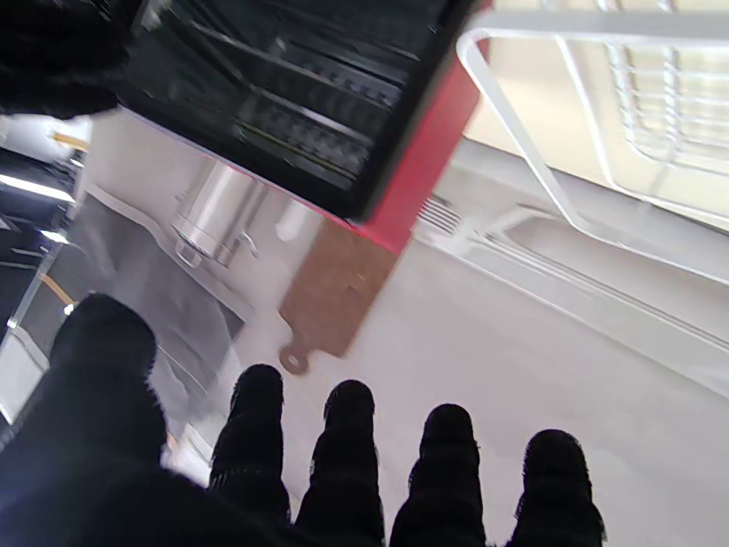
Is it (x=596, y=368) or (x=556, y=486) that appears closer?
(x=556, y=486)

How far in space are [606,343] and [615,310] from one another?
4.2 centimetres

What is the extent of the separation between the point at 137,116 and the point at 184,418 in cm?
63.5

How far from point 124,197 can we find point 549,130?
0.886 m

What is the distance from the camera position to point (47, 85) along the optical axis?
8.27 inches

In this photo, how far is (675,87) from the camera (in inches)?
12.26

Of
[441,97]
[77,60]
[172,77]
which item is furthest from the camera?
[172,77]

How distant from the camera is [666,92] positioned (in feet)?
1.051

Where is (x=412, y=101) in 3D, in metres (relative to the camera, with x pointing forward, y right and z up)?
(0.250, 0.029, 0.103)

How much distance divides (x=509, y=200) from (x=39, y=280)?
1.175 metres

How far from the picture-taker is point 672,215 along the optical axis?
500 mm

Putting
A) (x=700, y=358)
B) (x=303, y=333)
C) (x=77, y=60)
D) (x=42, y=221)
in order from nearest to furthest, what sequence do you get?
(x=77, y=60), (x=700, y=358), (x=303, y=333), (x=42, y=221)

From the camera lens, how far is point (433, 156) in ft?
1.134

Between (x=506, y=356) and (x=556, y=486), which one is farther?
(x=506, y=356)

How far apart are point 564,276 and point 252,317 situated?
1.604ft

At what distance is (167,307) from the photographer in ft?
2.676

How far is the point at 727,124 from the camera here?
1.056ft

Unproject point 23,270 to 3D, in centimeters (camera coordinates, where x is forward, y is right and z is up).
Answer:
(352.6, -299.2, 2.9)

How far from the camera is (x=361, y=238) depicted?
0.638 m

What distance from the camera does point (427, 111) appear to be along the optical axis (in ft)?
0.858

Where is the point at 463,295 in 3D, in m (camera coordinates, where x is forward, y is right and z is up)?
(0.580, 0.137, -0.030)

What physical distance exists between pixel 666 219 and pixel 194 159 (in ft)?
2.629

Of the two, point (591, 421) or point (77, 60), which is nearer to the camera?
point (77, 60)
